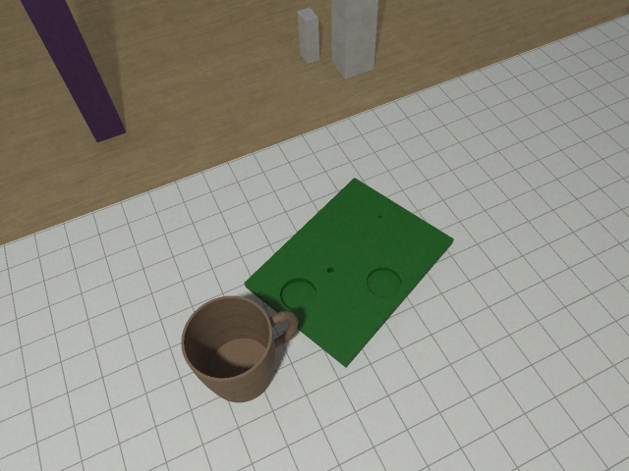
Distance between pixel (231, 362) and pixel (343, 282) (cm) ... 15.8
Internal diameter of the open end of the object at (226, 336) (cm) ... 8.2
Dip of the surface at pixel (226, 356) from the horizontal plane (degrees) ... 0
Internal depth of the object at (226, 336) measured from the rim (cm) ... 8.6
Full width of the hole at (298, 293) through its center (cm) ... 4.3
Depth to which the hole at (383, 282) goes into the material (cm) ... 0.7
